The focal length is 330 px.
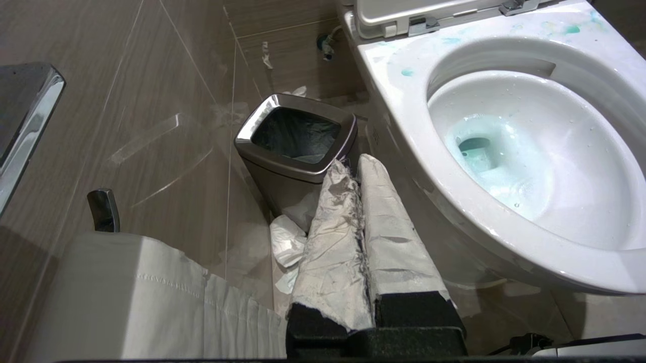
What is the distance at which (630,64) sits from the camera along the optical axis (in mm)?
470

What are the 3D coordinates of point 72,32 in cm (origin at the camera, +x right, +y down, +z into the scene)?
(-22.0, -13.3, 28.6)

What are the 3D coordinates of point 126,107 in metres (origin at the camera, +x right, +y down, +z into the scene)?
(-0.202, -0.080, 0.335)

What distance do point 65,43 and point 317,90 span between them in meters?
0.878

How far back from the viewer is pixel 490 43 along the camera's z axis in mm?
532

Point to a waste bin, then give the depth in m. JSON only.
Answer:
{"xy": [298, 146], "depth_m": 0.771}

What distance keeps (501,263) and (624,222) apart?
0.685 ft

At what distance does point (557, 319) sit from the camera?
2.028 ft

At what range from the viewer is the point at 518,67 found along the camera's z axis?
1.839 ft

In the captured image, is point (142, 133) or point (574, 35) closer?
point (142, 133)

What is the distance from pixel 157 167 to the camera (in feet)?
1.195

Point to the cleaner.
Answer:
(484, 156)

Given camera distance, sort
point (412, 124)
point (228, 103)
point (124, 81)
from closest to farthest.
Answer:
point (124, 81), point (412, 124), point (228, 103)

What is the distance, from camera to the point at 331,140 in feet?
2.361

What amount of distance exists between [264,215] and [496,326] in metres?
0.537

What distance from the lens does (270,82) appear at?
3.508 ft

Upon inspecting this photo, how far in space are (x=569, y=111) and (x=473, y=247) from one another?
12.86 inches

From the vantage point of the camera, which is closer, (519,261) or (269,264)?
(519,261)

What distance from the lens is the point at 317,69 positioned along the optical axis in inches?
40.88
